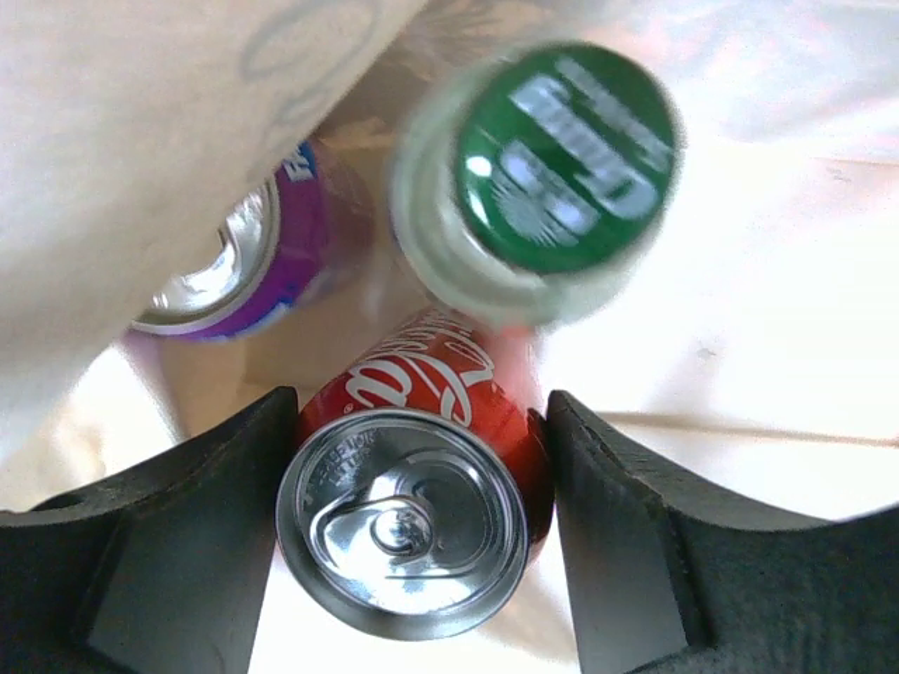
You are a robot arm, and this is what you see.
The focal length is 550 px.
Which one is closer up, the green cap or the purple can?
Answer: green cap
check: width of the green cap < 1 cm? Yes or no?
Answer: no
